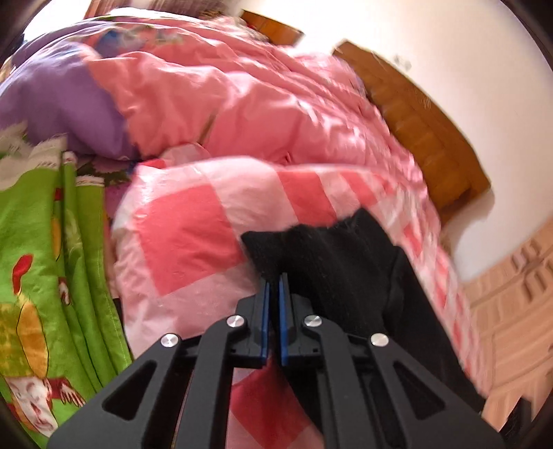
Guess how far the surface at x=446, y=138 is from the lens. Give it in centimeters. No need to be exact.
It's 113 cm away.
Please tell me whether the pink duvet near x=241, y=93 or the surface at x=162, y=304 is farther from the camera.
My answer is the pink duvet near x=241, y=93.
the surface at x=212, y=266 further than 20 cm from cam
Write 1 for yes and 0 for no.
0
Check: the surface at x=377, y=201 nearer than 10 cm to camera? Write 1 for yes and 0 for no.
0
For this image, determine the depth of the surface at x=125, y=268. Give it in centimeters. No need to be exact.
Somewhere near 11 cm.
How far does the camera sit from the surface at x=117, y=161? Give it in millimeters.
It's roughly 208 mm from the lens.
